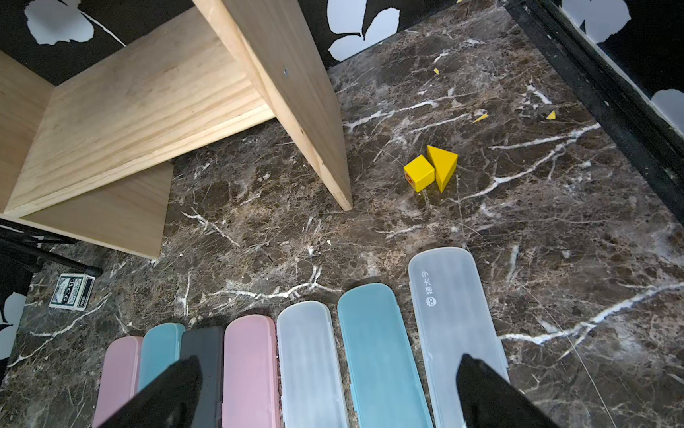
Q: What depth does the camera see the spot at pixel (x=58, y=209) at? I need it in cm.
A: 35.3cm
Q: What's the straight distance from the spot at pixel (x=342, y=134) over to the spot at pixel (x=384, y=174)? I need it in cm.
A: 10.2cm
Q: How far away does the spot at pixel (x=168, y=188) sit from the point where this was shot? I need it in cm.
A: 54.3cm
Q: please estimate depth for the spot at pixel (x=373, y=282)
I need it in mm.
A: 358mm
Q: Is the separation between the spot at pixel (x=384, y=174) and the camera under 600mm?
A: yes
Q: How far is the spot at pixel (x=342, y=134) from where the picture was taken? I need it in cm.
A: 44.9cm
